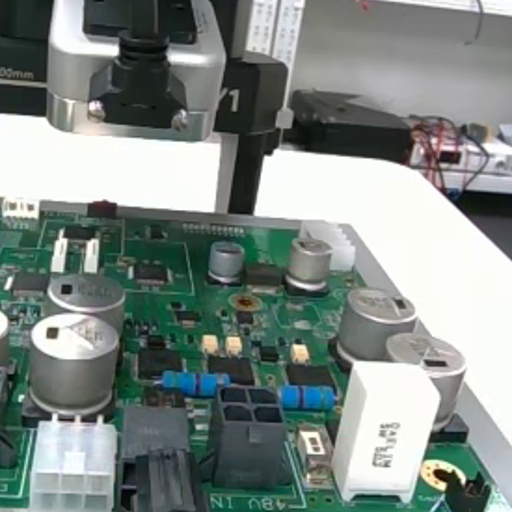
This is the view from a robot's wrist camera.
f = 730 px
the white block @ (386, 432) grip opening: 0.016 meters
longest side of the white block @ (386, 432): 0.026 meters
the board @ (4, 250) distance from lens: 0.225 meters
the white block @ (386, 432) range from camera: 0.138 meters
